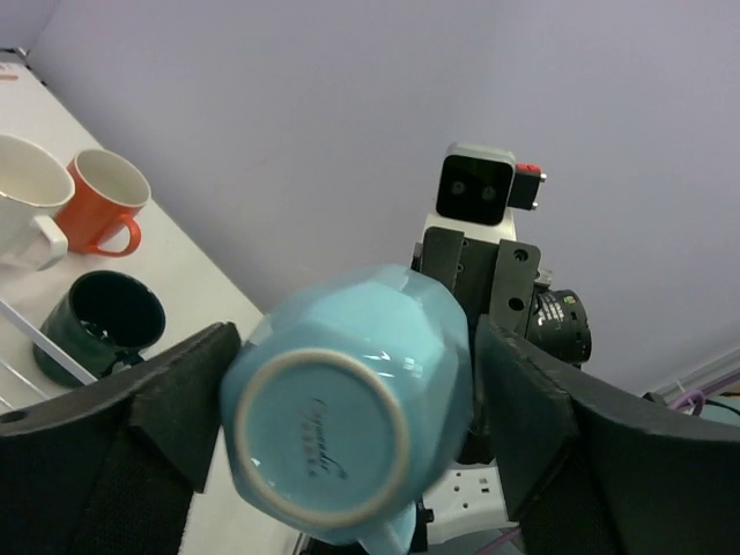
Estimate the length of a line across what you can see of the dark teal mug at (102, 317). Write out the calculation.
Actual size ≈ 8.6 cm
Edge pixels: (68, 291), (142, 348)
Size in the image = √((142 − 68)² + (348 − 291)²) = 93 px
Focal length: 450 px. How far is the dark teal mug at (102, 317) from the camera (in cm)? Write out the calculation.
Depth = focal length × actual size / size in the image = 450 × 8.6 / 93 = 41.6 cm
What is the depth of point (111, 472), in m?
0.08
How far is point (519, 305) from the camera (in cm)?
23.3
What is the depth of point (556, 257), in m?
0.66
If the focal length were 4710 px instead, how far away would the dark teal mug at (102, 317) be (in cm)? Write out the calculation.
Depth = focal length × actual size / size in the image = 4710 × 8.6 / 93 = 435.5 cm
